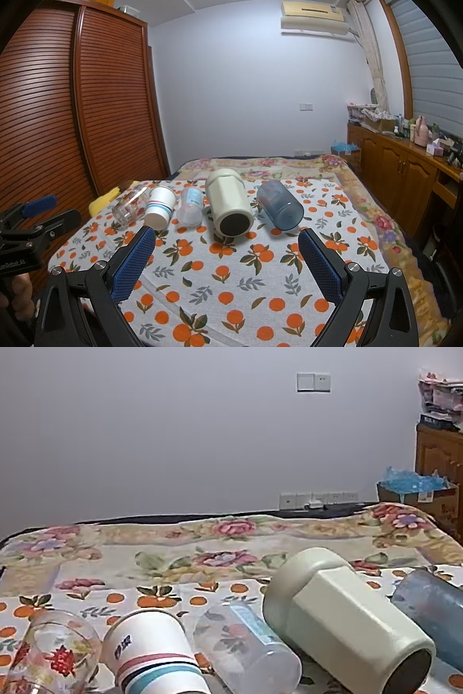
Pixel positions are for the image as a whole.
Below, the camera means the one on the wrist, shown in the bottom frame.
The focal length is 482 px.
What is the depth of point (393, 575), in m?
0.57
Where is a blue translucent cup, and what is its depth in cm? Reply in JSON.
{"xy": [449, 620], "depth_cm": 37.7}
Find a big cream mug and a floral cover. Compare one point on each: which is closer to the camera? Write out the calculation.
Big cream mug: pixel (347, 636), depth: about 34.0 cm
Floral cover: pixel (229, 546), depth: about 137.5 cm
Comparison: 34.0 < 137.5
Answer: big cream mug
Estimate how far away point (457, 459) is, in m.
1.99
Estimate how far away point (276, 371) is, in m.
2.12
